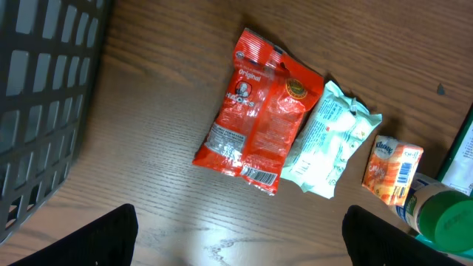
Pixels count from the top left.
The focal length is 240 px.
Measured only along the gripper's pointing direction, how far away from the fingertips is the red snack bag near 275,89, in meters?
~0.183 meters
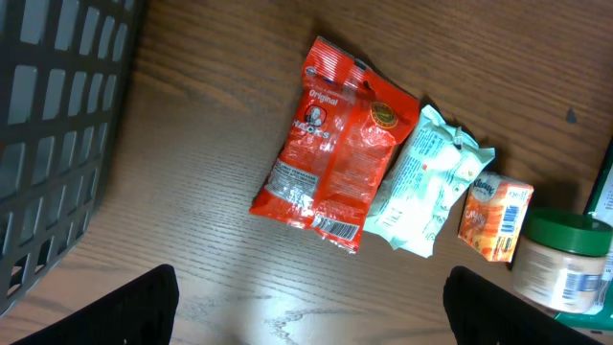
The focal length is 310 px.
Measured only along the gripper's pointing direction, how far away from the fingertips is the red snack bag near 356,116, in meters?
~0.183 meters
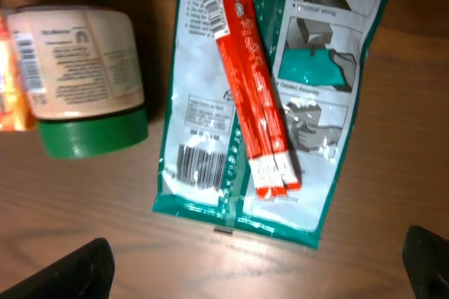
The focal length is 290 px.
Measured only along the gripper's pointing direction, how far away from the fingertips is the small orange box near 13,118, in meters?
~0.104 meters
